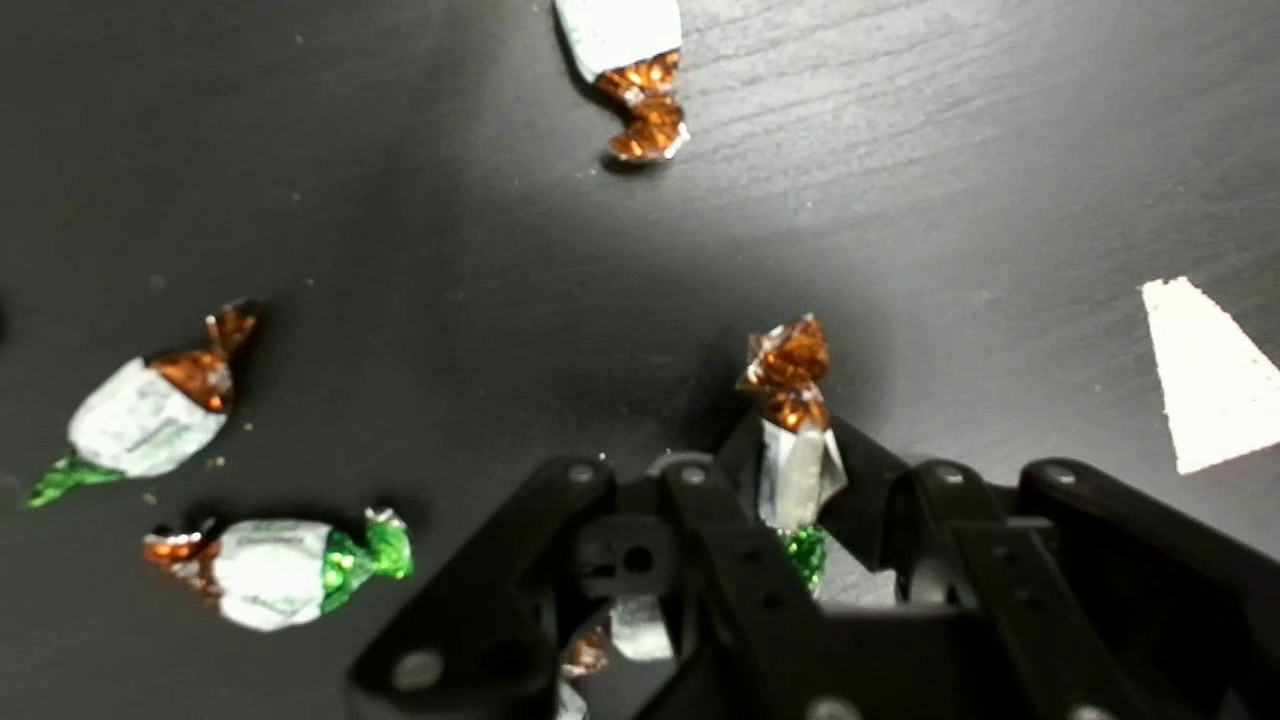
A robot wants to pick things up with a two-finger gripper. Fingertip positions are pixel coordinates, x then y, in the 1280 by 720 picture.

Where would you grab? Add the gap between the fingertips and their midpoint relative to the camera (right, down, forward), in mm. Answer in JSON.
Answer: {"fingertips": [[280, 469], [299, 651]], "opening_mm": 43, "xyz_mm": [-79, 45, 163]}

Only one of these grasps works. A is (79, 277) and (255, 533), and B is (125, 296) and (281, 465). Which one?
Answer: B

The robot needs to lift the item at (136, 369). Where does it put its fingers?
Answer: [[78, 365], [219, 491]]

